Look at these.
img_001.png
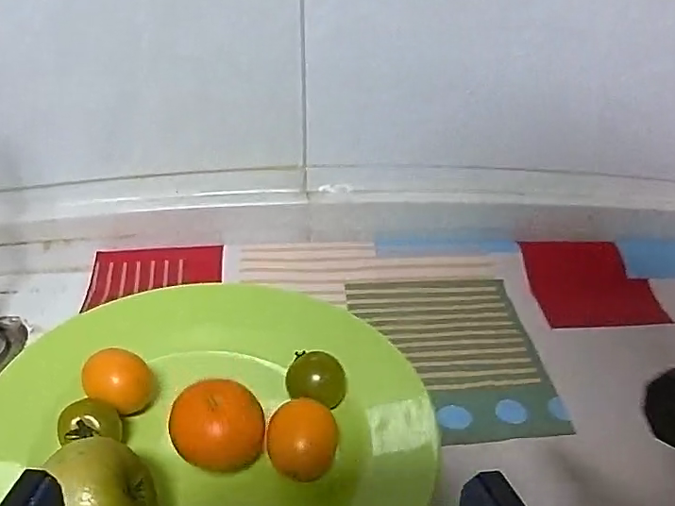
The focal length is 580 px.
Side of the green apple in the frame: left.
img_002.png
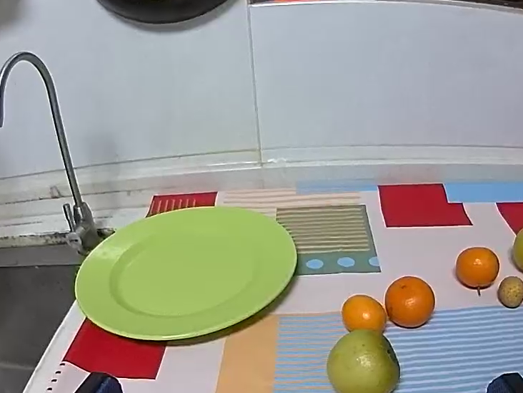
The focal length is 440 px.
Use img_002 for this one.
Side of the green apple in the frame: right.
